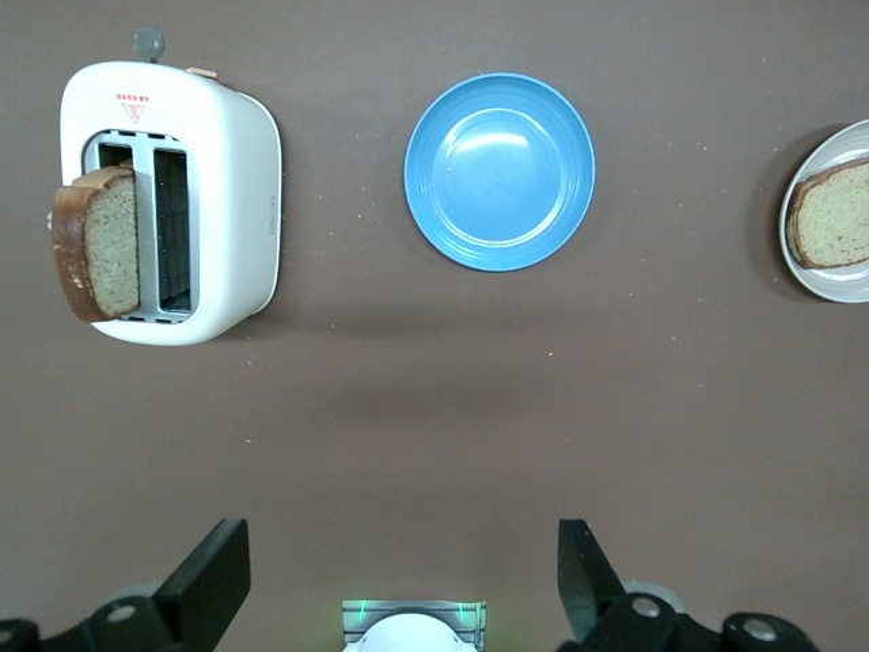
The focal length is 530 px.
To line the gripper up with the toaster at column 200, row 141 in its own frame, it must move 18.7 centimeters up.
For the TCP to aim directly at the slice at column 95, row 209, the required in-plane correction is 22.7 centimeters to the left and 12.9 centimeters up.
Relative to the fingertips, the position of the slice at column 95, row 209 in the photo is higher.
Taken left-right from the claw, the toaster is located 17.4 centimeters to the left.
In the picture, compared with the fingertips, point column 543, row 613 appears lower.
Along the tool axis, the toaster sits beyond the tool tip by 25.4 centimeters.
